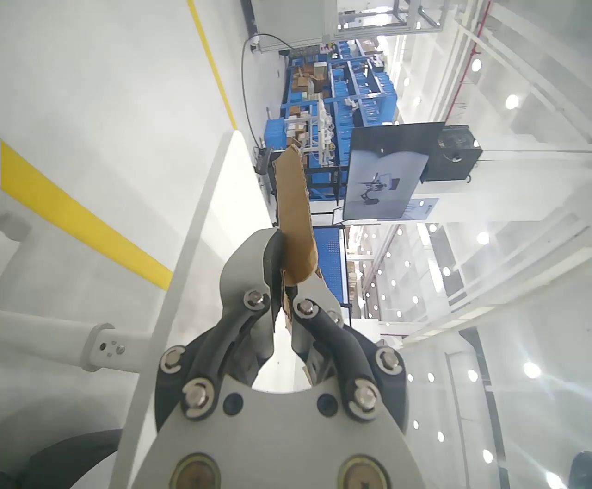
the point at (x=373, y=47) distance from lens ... 5.07 m
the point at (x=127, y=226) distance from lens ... 0.82 m
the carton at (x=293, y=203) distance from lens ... 0.13 m
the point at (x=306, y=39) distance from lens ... 2.35 m
